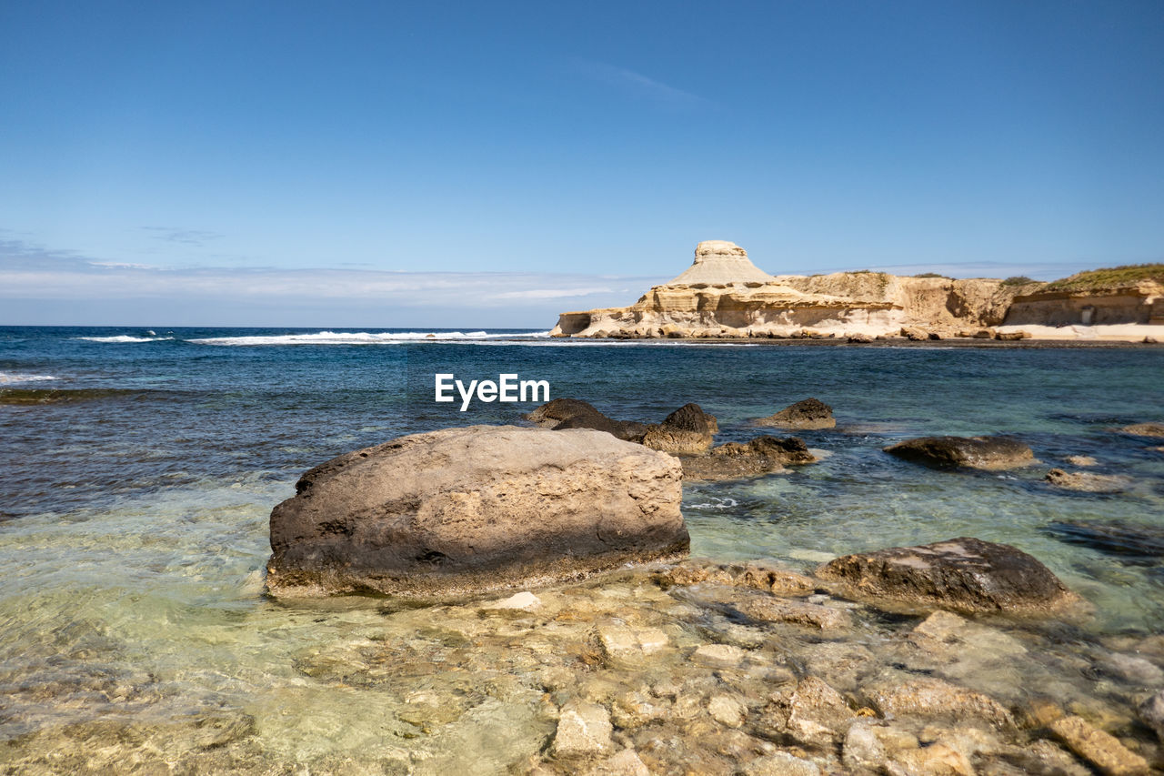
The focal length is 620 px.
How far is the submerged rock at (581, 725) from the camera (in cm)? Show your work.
Edge pixels: (552, 743), (612, 743)
Actual span ≈ 25.6 cm
Span in the image = 612 − 552 = 60 px
Depth = focal length × actual span / span in the image = 620 × 25.6 / 60 = 264.5 cm
